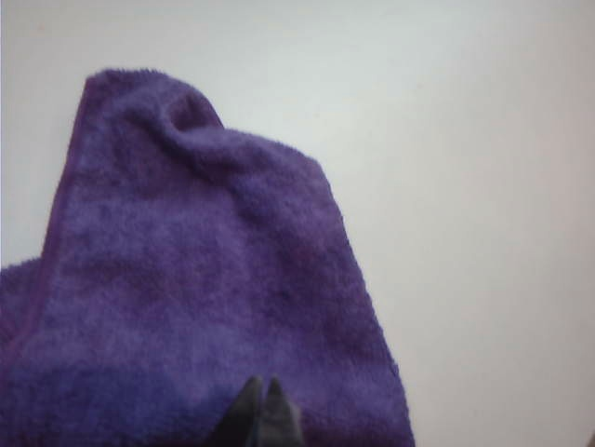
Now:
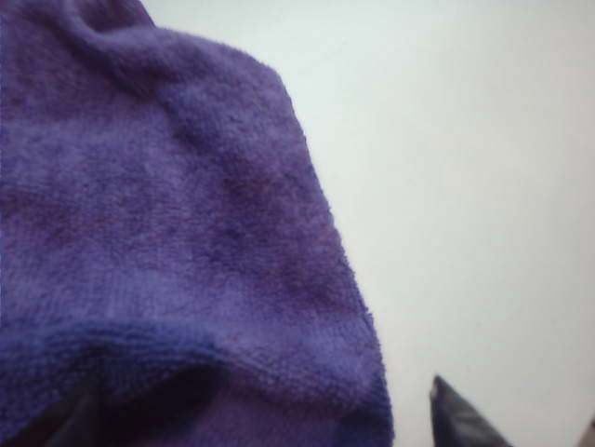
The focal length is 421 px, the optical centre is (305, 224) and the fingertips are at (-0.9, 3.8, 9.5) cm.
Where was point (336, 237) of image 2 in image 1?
[368, 300]
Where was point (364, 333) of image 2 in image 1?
[392, 381]
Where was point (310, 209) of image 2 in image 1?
[347, 277]
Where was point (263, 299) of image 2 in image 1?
[309, 350]
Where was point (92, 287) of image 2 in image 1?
[177, 336]
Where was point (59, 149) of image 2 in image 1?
[151, 225]
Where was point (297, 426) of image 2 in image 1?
out of view
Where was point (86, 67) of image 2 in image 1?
[170, 158]
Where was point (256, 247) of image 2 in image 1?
[303, 306]
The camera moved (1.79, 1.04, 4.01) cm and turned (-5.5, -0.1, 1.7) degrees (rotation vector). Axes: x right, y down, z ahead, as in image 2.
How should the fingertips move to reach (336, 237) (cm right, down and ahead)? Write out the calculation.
Same point in image 1: (368, 300)
Lens distortion: small
With the camera's turn undone = (368, 300) rotated by (5.5, 0.1, -1.7) degrees = (370, 257)
Shift in x = 370 - 336 = 34 px
Pixels from centre = 370 - 305 = 65 px
Depth = (focal length × move right - pixels from centre × move ahead) / shift = (421 × 1.79 - 65 × 4.01) / 34 = (753.59 - 260.65) / 34 = 492.94 / 34 = 14.5 cm
Right of the camera = (x - centre x) × depth / focal length = (336 - 305) × 14.5 / 421 = 1.1 cm
Down from the camera = (y - centre y) × depth / focal length = (237 - 224) × 14.5 / 421 = 0.4 cm
From the fingertips = (right, down, depth) - fingertips = (1.1, 0.4, 14.5) - (-0.9, 3.8, 9.5) = (2.0, -3.4, 5.0) cm
Is that point where the fingertips would close? no
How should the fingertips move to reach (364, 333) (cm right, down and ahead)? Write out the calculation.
Same point in image 1: (392, 381)
Lens distortion: small
With the camera's turn undone = (392, 381) rotated by (5.5, 0.1, -1.7) degrees = (394, 334)
Shift in x = 394 - 364 = 30 px
Pixels from centre = 394 - 305 = 89 px
Depth = (focal length × move right - pixels from centre × move ahead) / shift = (421 × 1.79 - 89 × 4.01) / 30 = (753.59 - 356.89) / 30 = 396.7 / 30 = 13.2 cm
Right of the camera = (x - centre x) × depth / focal length = (364 - 305) × 13.2 / 421 = 1.8 cm
Down from the camera = (y - centre y) × depth / focal length = (333 - 224) × 13.2 / 421 = 3.4 cm
From the fingertips = (right, down, depth) - fingertips = (1.8, 3.4, 13.2) - (-0.9, 3.8, 9.5) = (2.7, -0.4, 3.7) cm
Is that point where the fingertips would close? no
